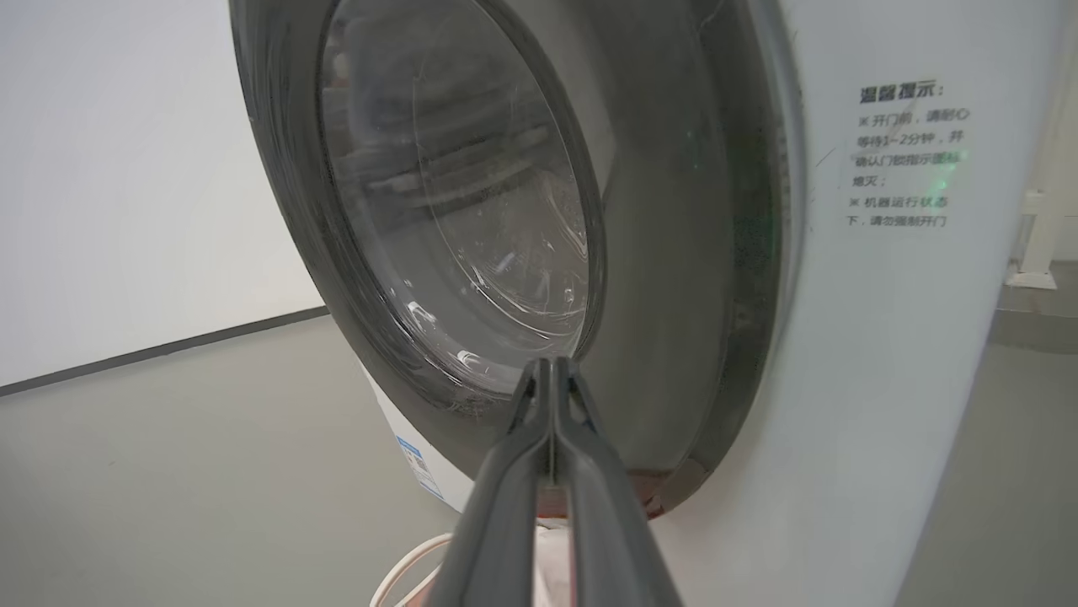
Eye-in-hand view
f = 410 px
Q1. Quick question, how long is the printed notice at (x=907, y=157)?
A. 1.9 inches
B. 3.7 inches
A1. A

Q2. Report the depth value at the printed notice at (x=907, y=157).
A. 3.1 inches
B. 8.7 inches
C. 1.8 inches
D. 5.2 inches
A2. D

